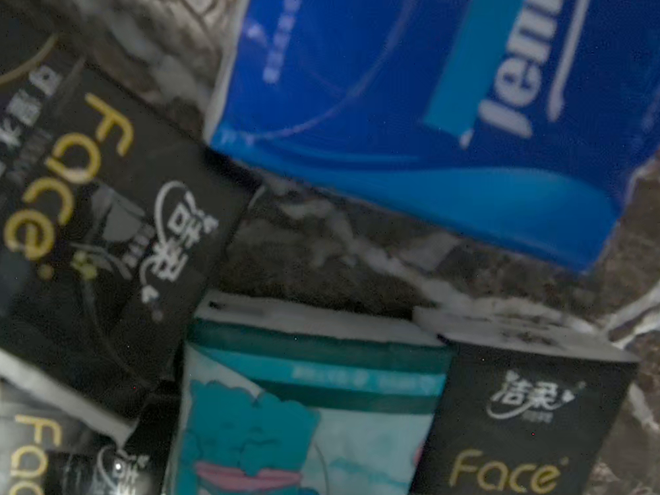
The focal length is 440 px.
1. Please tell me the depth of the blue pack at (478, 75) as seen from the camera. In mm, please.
Somewhere near 80mm.
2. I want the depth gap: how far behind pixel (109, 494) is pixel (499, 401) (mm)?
25mm, approximately.
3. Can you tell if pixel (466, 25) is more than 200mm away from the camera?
No.
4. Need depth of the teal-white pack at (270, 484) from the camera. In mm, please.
It's about 85mm away.
